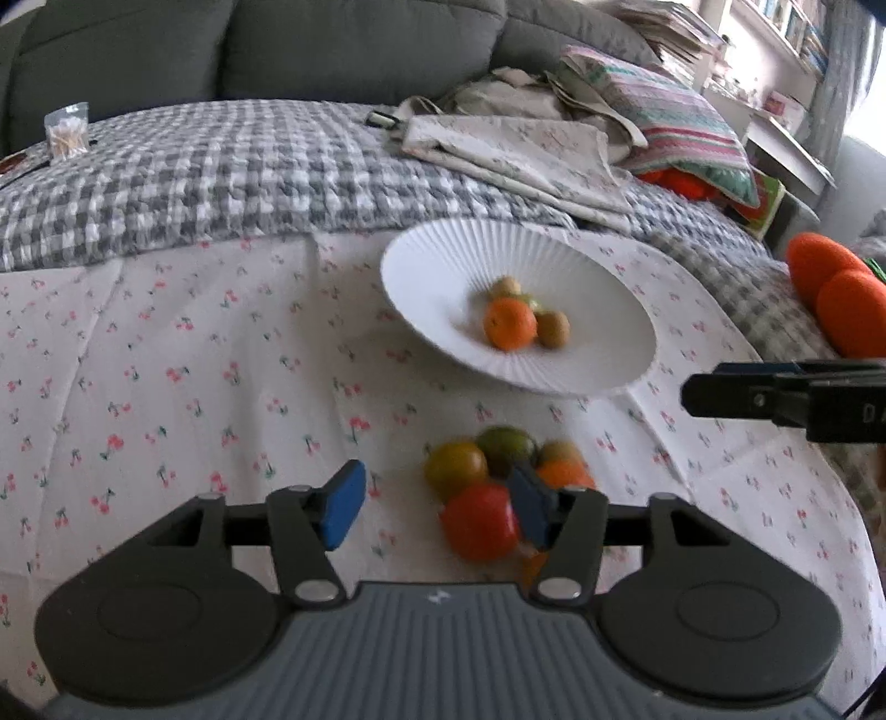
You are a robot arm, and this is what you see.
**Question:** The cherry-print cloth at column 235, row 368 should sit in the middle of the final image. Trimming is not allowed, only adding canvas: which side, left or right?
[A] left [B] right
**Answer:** [A]

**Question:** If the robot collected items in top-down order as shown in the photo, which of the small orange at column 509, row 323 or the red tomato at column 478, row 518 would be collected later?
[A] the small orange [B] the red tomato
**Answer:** [B]

